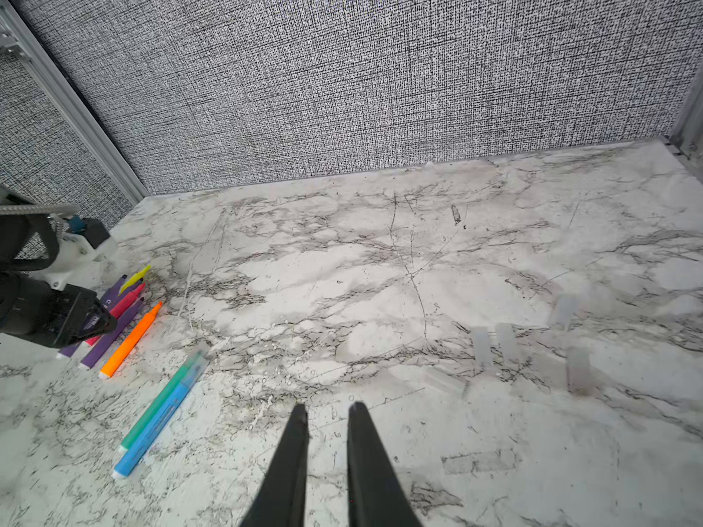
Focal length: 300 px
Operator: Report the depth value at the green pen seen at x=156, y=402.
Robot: around 33.0cm
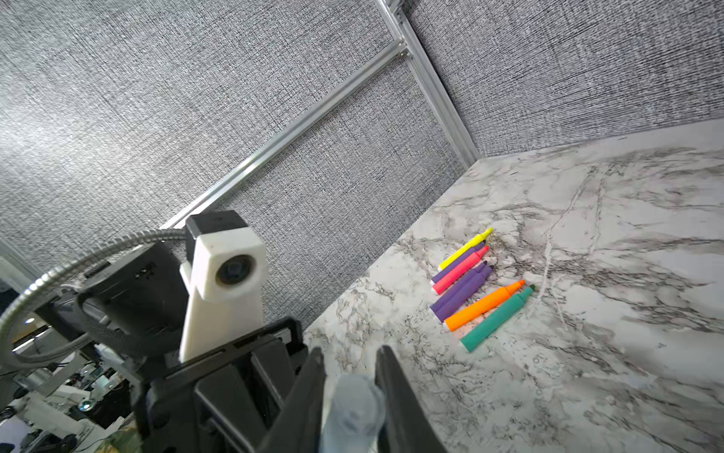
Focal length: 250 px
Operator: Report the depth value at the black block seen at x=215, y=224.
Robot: around 14.1cm
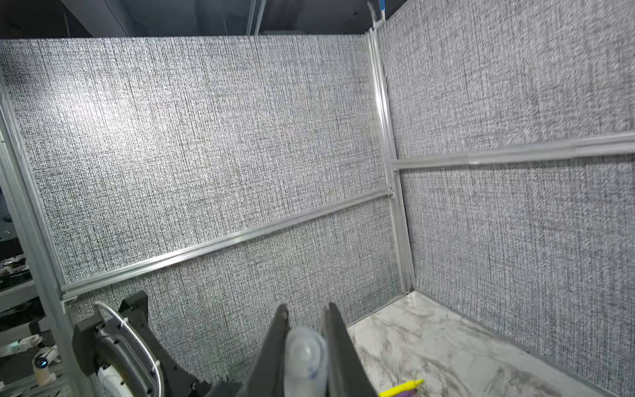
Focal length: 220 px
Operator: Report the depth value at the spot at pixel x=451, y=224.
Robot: around 73.1cm
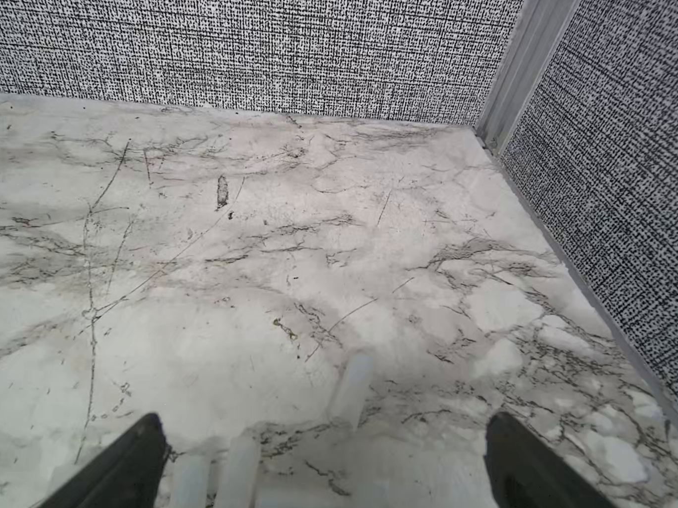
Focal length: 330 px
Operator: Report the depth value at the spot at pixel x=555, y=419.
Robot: around 19.8cm
